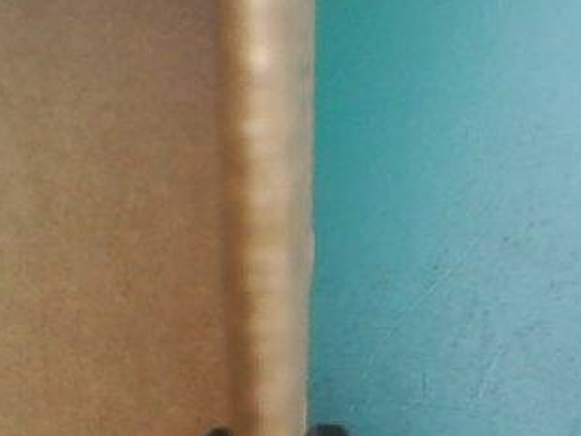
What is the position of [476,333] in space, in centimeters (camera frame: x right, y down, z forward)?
(8.2, 5.1, 41.2)

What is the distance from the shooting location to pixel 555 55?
46.2 centimetres

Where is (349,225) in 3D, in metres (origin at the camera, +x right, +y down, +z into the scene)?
(0.028, 0.004, 0.447)

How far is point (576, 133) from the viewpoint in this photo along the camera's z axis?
0.44m

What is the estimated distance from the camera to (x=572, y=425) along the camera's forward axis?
1.271 ft

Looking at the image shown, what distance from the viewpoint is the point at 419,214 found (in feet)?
1.45

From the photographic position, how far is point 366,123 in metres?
0.47

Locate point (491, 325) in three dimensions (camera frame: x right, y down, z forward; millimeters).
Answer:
(89, 48, 412)

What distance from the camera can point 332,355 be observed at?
1.381 ft

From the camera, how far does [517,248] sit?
0.42 metres

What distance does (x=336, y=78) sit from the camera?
1.582 ft

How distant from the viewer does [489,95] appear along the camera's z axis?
0.46 metres
